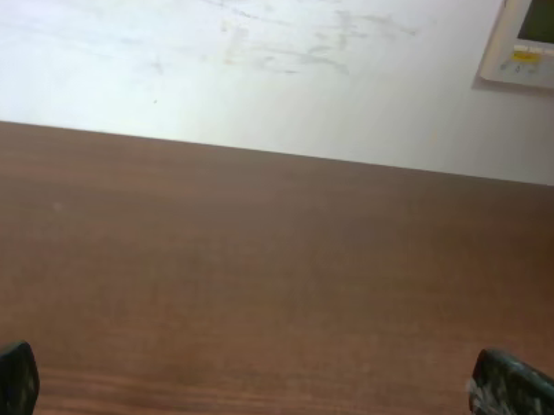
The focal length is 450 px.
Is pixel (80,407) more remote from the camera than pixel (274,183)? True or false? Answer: false
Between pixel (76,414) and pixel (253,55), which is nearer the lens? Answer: pixel (76,414)
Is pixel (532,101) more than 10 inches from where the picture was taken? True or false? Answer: true
